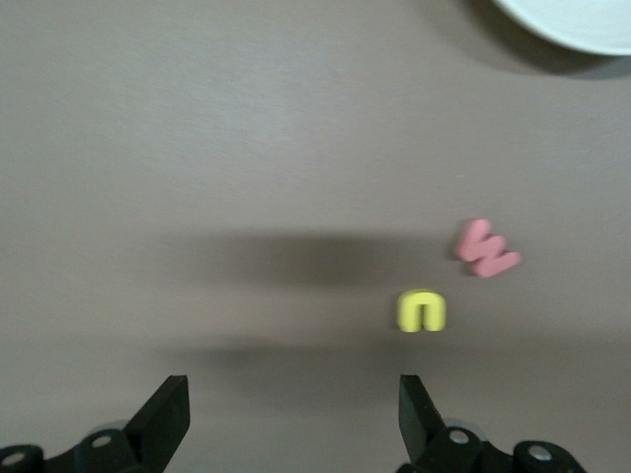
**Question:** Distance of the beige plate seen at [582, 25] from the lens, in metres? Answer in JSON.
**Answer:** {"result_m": 0.19}

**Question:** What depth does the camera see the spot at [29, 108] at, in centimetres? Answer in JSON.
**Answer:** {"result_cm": 19}

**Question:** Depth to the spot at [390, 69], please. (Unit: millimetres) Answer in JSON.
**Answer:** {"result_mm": 204}

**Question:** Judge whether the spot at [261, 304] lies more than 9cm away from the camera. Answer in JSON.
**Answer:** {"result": true}

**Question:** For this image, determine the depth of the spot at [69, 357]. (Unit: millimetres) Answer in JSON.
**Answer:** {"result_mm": 217}

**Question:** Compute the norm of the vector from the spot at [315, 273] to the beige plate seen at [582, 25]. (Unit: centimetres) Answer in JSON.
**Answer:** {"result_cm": 18}

